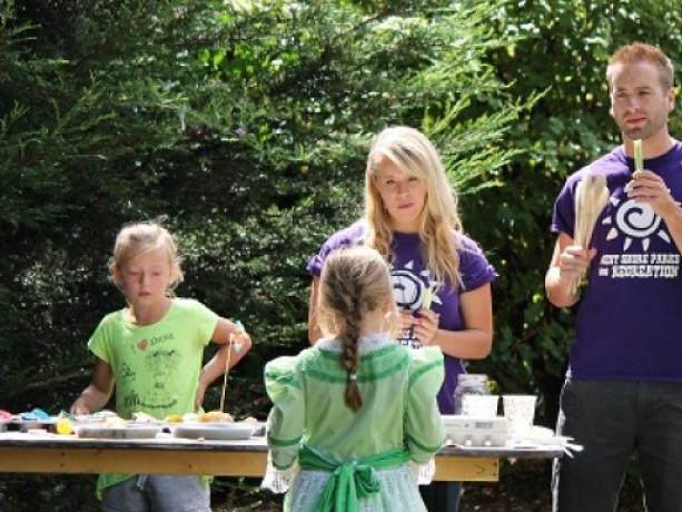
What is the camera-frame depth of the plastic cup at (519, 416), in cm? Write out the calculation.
Edge pixels: (518, 395), (518, 437)
Physical size across the line of sight ≈ 10.5 cm
Apparent size = 437 − 395 = 42 px
Focal length ≈ 2460 px
Distance from the camera = focal length × physical size / apparent size = 2460 × 10.5 / 42 = 615.0 cm
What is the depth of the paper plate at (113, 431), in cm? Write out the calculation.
Edge pixels: (76, 432), (159, 432)
Physical size across the line of sight ≈ 18.9 cm
Apparent size = 159 − 76 = 83 px
Distance from the camera = focal length × physical size / apparent size = 2460 × 18.9 / 83 = 560.2 cm
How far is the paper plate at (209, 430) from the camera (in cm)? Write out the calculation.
Edge pixels: (172, 431), (256, 431)
Physical size across the line of sight ≈ 19.3 cm
Apparent size = 256 − 172 = 84 px
Distance from the camera = focal length × physical size / apparent size = 2460 × 19.3 / 84 = 565.2 cm
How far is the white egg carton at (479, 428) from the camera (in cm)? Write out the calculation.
Edge pixels: (444, 429), (508, 432)
Physical size across the line of sight ≈ 14.6 cm
Apparent size = √((508 − 444)² + (432 − 429)²) = 64 px
Distance from the camera = focal length × physical size / apparent size = 2460 × 14.6 / 64 = 561.2 cm
